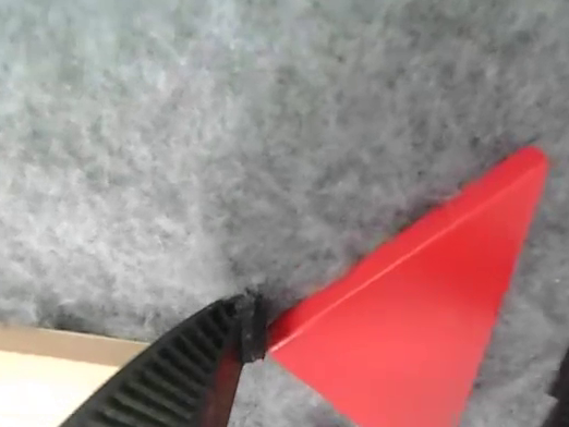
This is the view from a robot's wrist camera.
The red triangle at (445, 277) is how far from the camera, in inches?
4.3 inches
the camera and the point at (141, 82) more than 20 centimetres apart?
no
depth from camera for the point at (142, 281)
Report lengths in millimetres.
119 millimetres
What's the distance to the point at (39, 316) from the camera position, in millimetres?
122 millimetres
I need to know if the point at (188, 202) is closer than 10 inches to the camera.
yes
